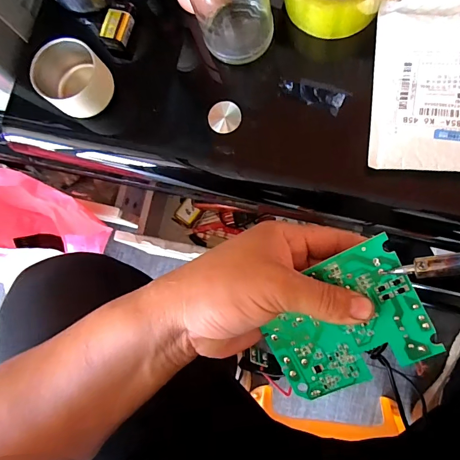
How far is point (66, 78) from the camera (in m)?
0.360
